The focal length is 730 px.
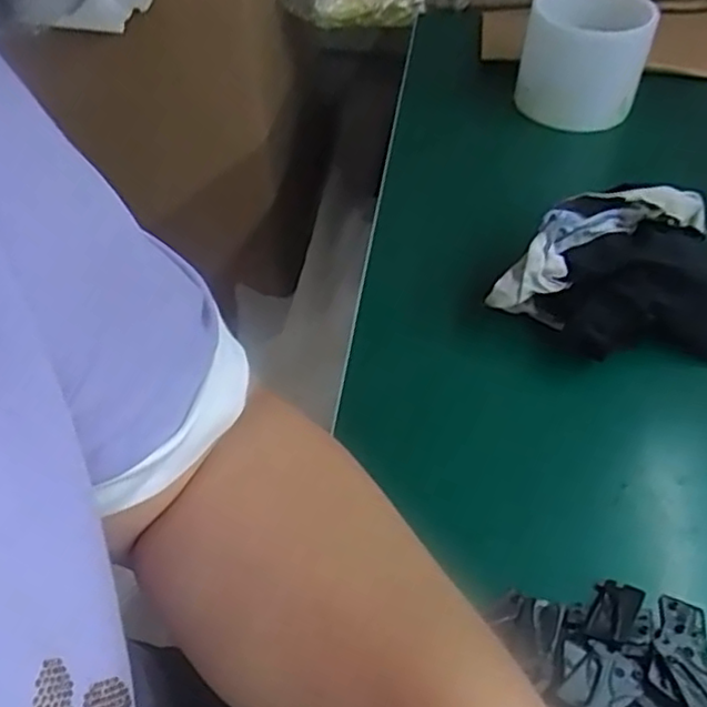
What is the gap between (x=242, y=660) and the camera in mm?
248

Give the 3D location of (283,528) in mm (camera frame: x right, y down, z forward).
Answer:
(-25, 62, 253)

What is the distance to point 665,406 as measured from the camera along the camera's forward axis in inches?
15.74

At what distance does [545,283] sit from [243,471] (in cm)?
20.3

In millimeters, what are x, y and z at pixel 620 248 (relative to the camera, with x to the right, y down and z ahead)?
(144, -56, 400)

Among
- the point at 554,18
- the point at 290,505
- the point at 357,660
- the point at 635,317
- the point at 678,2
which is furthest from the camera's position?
the point at 678,2

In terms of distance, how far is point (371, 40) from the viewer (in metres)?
0.952

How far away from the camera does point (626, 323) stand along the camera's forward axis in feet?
1.272

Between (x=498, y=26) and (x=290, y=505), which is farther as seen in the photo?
(x=498, y=26)

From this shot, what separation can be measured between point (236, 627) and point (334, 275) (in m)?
0.573

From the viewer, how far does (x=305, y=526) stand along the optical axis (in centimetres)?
25.4

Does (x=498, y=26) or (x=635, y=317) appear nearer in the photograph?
(x=635, y=317)

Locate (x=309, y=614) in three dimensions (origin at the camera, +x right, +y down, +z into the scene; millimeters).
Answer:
(-15, 87, 235)

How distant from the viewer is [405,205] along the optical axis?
0.759 m

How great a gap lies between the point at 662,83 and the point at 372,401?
37.8 centimetres

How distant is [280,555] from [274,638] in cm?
2.8

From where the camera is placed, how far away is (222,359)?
27.7 centimetres

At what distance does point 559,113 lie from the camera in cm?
55.9

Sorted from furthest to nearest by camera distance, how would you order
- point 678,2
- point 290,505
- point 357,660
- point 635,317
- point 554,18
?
point 678,2 → point 554,18 → point 635,317 → point 290,505 → point 357,660

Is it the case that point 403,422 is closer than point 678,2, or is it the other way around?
point 403,422

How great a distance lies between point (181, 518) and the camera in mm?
264

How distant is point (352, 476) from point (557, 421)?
0.625 ft

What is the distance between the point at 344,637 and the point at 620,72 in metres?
0.459
